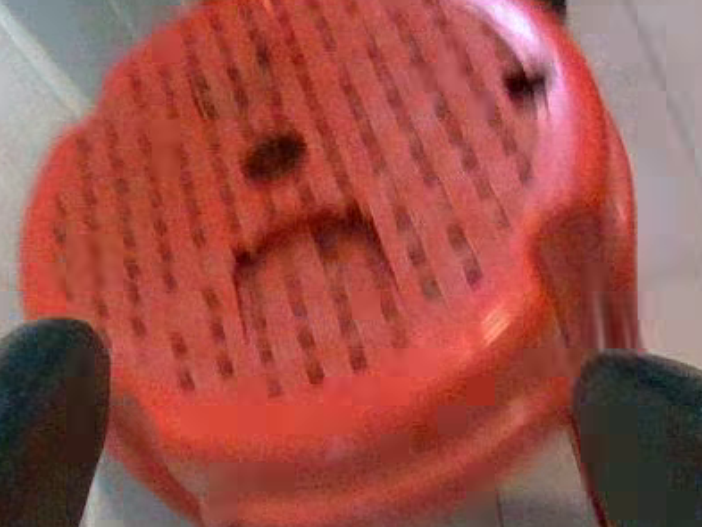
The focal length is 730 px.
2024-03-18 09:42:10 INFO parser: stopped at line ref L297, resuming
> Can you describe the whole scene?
A round, shiny red plastic object that looks like a stool fills most of the view, with rows of small slots and a dark round hole in its top. Two dark gripper fingers reach in from the lower left and lower right. The background is a pale grey floor with visible lines, and the image is somewhat blurry.
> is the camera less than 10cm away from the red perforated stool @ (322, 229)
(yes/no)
No
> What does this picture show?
It shows a round red plastic object, which looks like a stool, with rows of small slots in its top, between two dark gripper fingers.
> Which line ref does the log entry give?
The log entry gives line ref L297.
